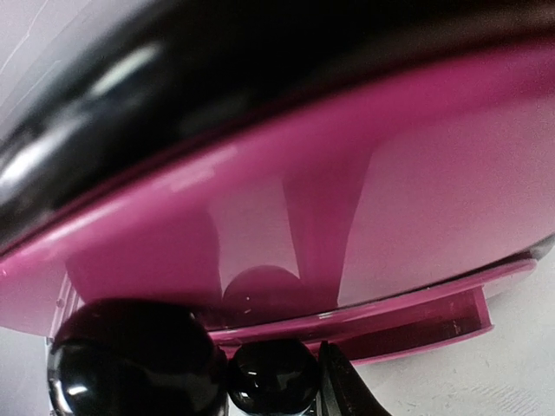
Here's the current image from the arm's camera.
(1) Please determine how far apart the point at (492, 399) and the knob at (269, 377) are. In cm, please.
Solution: 14.2 centimetres
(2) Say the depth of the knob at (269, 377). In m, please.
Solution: 0.078 metres
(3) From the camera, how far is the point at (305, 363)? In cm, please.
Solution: 8.1 centimetres
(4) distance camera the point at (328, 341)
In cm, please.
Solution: 9.6 centimetres
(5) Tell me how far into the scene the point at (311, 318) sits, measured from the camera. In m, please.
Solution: 0.081 metres
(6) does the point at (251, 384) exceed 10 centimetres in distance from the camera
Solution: no
